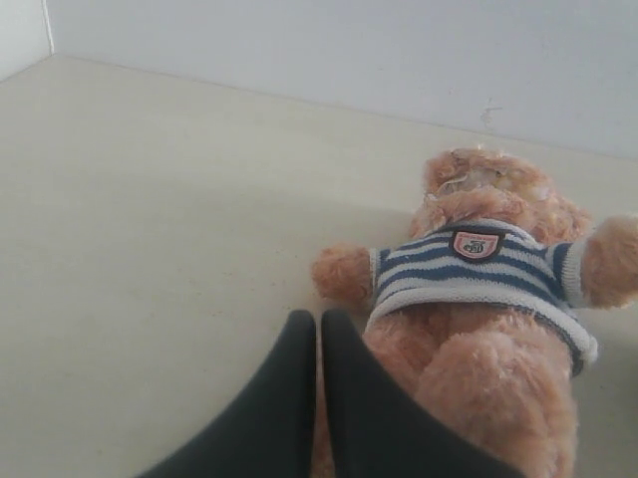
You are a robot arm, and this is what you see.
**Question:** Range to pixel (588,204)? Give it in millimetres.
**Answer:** 465 mm

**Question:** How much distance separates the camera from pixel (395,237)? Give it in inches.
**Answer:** 14.8 in

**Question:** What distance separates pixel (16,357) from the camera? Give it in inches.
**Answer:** 9.7 in

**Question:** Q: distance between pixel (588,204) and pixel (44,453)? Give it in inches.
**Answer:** 18.3 in

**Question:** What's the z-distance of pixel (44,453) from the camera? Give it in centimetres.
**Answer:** 21.3 cm

